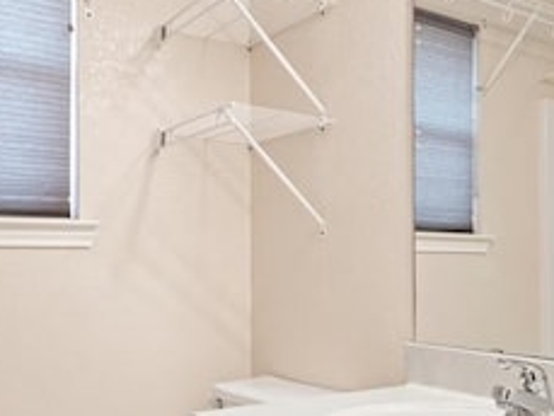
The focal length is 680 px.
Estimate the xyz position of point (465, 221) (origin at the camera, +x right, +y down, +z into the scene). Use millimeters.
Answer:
(448, 34, 1562)

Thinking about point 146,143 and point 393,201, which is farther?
point 146,143

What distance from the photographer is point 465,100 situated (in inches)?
62.0

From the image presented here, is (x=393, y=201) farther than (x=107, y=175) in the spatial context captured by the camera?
No

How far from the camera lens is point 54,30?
2088mm

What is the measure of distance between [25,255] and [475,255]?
4.02 feet

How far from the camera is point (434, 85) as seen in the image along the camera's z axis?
164cm

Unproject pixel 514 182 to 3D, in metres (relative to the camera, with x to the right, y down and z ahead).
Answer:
(0.52, -0.05, 1.45)

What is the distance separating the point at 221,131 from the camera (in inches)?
86.7

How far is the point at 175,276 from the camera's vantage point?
2.19 meters

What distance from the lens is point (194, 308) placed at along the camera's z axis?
2216 mm

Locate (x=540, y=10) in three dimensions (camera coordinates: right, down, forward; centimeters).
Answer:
(55, -40, 138)

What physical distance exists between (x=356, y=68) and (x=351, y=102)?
0.29 ft

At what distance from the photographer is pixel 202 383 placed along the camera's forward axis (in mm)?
2205

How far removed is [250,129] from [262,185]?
0.19 metres

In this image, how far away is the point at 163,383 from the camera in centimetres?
214

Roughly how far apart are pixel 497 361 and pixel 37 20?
5.11ft

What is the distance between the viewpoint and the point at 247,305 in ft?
7.59

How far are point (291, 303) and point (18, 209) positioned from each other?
0.81m

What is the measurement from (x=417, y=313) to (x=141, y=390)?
36.7 inches
